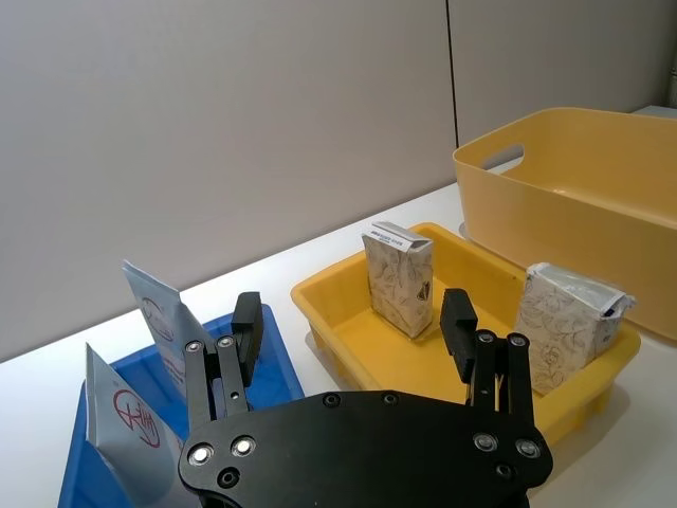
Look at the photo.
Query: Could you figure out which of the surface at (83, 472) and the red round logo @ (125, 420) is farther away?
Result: surface at (83, 472)
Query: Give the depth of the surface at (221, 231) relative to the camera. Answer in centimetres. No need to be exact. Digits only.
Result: 54
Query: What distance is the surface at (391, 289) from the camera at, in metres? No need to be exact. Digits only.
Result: 0.37
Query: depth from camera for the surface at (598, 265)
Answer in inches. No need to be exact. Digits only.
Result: 14
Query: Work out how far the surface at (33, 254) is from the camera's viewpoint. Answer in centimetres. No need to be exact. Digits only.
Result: 45
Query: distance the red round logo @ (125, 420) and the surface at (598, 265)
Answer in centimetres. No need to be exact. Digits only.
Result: 38
